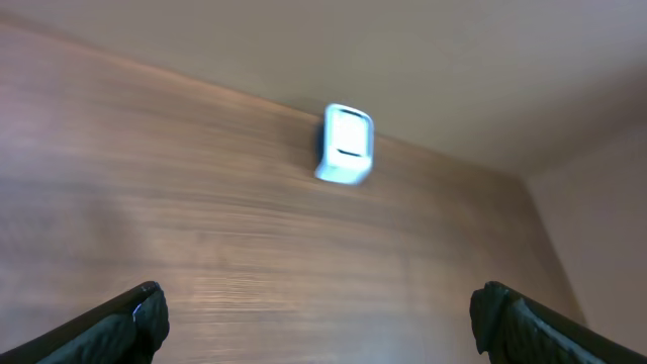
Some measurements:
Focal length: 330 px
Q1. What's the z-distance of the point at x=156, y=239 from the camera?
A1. approx. 0.424 metres

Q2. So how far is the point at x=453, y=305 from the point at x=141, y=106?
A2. approx. 0.645 metres

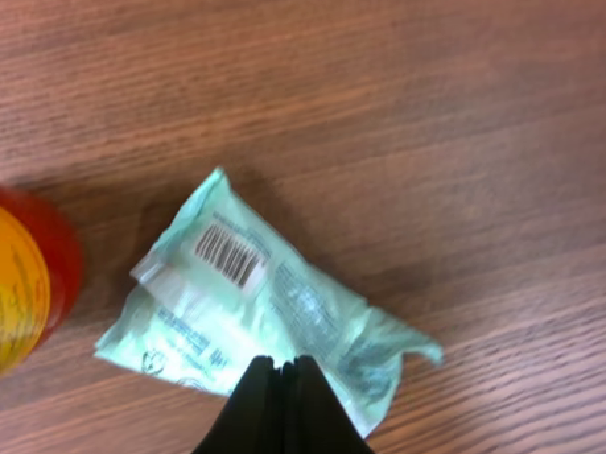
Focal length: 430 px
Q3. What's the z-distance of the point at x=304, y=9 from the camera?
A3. approx. 0.176 metres

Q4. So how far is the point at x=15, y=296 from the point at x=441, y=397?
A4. approx. 0.187 metres

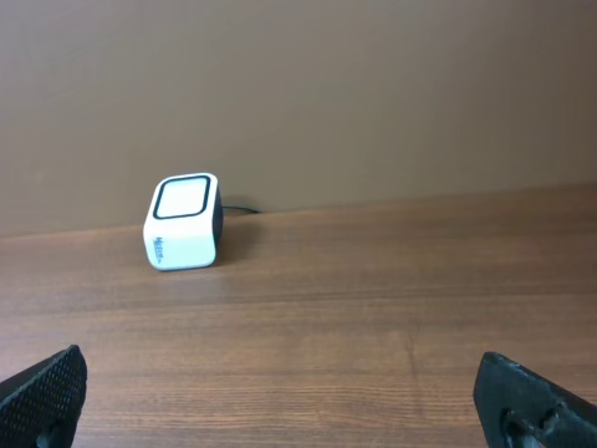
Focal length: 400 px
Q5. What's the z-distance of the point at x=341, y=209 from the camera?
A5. approx. 0.621 metres

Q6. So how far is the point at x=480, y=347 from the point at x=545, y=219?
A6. approx. 0.266 metres

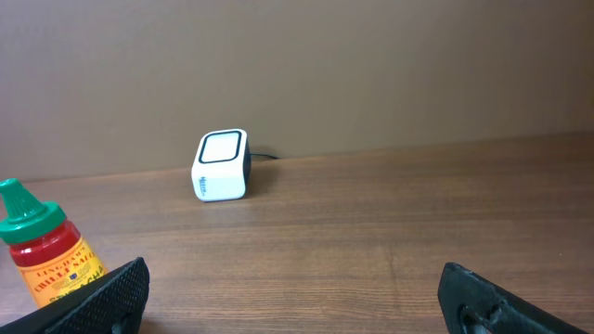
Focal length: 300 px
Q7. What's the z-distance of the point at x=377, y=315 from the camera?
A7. approx. 0.283 metres

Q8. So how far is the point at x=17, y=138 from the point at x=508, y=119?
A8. approx. 1.053 metres

